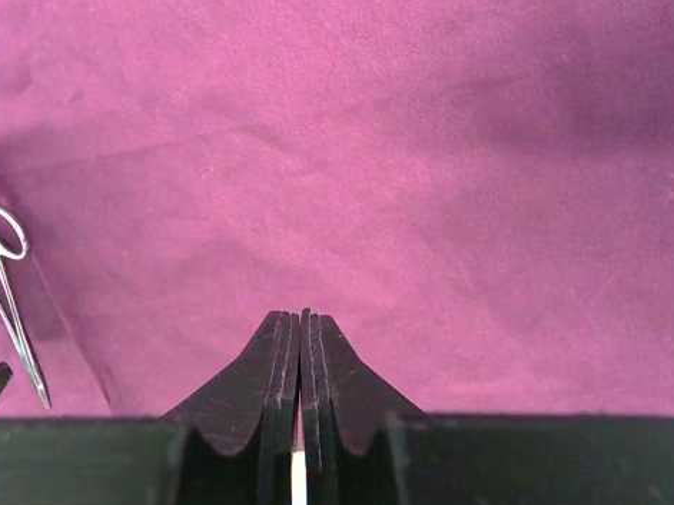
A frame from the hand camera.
How far into the scene is the spot at (82, 25), counting from the camera?
A: 0.20 metres B: 0.11 metres C: 0.06 metres D: 0.03 metres
Answer:
A
How far into the scene is the spot at (286, 100), counting from the camera?
A: 0.20 metres B: 0.12 metres C: 0.31 metres
Answer:
A
How far into the scene is the spot at (488, 209), counting from the camera?
A: 0.10 metres B: 0.20 metres C: 0.05 metres
Answer:
B
How far into the scene is the spot at (0, 130), counting from the camera?
A: 0.24 metres B: 0.42 metres
Answer:
A
How far into the scene is the spot at (628, 9), counting from the camera?
A: 0.07 metres B: 0.15 metres
Answer:
B
How far into the scene is the spot at (123, 229), counting from the camera?
A: 0.17 metres B: 0.25 metres
Answer:
B
Roughly how far is the spot at (82, 25) from the spot at (568, 319) in the actual scene?
A: 0.21 metres B: 0.10 metres
Answer:
A
What's the z-distance of the spot at (568, 319) from the camera?
A: 0.21 metres B: 0.34 metres C: 0.08 metres D: 0.13 metres
Answer:
A
